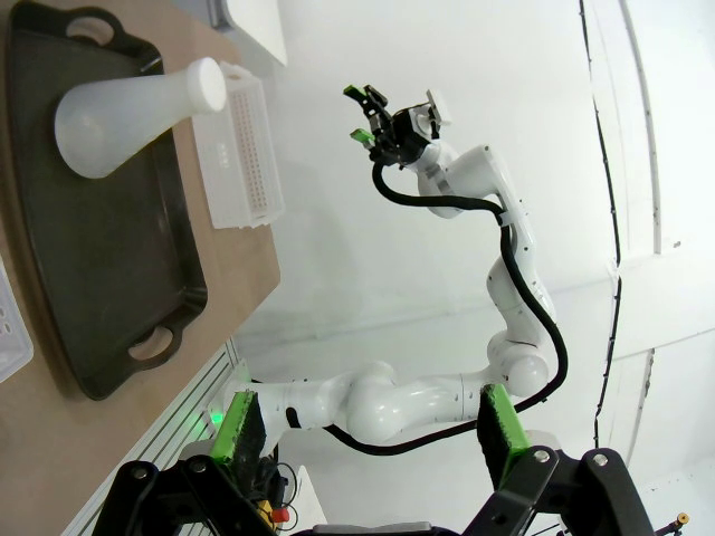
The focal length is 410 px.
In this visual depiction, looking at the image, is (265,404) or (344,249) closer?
(265,404)

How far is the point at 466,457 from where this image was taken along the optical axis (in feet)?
5.63

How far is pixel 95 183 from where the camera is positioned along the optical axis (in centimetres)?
37.3

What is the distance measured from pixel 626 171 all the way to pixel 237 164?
4.668ft

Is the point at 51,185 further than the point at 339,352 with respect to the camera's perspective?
No

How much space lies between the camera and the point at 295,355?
1.72 meters

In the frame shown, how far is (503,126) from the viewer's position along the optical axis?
1.30 m

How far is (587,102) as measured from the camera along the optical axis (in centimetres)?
122.5

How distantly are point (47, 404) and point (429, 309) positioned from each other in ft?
4.68

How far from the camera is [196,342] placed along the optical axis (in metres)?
0.55

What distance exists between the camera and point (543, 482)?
0.08 meters

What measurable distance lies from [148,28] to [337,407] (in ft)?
2.77

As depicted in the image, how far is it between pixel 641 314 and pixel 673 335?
0.26 m

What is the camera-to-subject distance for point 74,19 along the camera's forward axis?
29.2 cm

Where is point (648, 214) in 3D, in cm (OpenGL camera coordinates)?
(117.6, 23.7, -132.6)

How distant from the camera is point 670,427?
163.8cm

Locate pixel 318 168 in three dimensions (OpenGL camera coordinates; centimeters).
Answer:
(-13.9, 38.4, -143.5)

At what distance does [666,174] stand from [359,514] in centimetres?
222.3

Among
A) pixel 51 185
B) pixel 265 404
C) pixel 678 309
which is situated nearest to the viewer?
pixel 51 185

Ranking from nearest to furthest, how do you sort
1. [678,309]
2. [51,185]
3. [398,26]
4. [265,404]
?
[51,185] < [265,404] < [398,26] < [678,309]

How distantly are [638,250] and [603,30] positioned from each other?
89.0 cm

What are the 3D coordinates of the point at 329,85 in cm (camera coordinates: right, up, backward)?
(-10.0, 66.7, -132.9)

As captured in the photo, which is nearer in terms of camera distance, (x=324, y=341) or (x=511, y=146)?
(x=511, y=146)
